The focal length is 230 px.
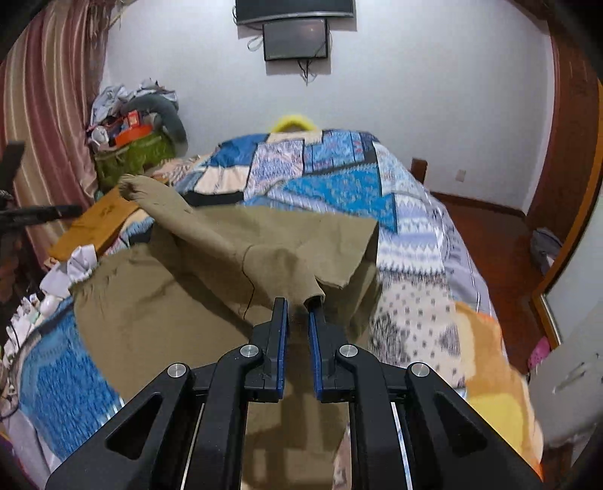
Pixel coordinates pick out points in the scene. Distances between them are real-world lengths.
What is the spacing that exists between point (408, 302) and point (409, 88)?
59.25 inches

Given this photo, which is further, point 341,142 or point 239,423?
point 341,142

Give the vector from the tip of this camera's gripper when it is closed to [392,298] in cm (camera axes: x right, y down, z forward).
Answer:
(14.3, 3.6, 19.2)

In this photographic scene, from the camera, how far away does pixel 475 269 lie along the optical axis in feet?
1.222

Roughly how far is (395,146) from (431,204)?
1.169m

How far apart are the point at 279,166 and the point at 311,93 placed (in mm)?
950

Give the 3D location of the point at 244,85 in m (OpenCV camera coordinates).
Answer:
(-0.349, -1.128, 1.284)

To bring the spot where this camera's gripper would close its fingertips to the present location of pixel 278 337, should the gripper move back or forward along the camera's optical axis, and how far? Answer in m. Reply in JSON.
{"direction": "back", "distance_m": 0.044}

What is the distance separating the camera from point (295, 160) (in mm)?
729

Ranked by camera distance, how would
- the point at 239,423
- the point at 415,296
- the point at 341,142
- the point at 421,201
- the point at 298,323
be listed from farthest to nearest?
the point at 341,142 → the point at 421,201 → the point at 415,296 → the point at 298,323 → the point at 239,423

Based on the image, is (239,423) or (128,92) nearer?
(239,423)

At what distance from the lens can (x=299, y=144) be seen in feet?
2.459

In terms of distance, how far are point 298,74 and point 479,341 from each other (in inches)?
63.40

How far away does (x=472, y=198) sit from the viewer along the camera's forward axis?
150.5cm

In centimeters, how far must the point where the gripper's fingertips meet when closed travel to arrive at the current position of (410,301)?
24.0

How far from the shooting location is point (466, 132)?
3.893ft

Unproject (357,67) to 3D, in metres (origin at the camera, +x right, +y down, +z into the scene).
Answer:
(0.395, -1.154, 1.097)

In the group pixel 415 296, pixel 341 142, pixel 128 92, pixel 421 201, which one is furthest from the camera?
pixel 128 92

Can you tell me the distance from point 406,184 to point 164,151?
1758 mm

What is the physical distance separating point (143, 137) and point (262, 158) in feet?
4.008

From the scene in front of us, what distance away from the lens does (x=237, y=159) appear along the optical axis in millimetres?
741

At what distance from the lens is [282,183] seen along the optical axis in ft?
1.551

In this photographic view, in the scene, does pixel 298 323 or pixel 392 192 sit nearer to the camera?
pixel 298 323

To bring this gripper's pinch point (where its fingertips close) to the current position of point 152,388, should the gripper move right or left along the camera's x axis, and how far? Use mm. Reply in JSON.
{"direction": "left", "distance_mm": 46}

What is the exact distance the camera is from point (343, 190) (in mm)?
492

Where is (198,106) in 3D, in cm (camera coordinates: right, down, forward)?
(-73.1, -108.6, 140.5)

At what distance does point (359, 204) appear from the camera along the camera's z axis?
473mm
